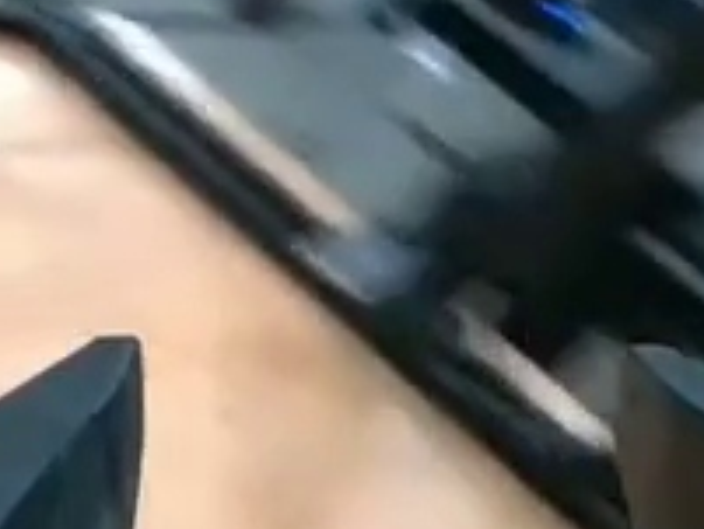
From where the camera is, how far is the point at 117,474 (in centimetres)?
9.6

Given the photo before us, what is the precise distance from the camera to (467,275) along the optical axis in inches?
30.29

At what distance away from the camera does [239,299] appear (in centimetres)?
75.0

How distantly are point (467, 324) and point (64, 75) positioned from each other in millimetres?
354

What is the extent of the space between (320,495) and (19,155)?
290 millimetres

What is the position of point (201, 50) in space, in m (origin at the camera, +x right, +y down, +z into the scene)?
(-0.475, -0.668, 3.501)

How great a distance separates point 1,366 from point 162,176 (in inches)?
11.87

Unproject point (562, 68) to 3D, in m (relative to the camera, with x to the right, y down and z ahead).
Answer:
(0.234, -0.222, 1.289)

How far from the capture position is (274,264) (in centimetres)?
81.7

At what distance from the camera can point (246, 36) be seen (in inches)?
152.75

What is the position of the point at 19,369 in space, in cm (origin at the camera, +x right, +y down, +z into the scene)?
(-16.5, 5.2, 55.3)

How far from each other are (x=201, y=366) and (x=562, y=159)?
0.245 m

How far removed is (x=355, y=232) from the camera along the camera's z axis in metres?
0.903

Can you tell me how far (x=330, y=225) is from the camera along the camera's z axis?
2.942 feet

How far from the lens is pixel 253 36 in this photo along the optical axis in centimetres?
393.4

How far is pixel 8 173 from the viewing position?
690 mm

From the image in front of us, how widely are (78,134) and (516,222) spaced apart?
0.309m
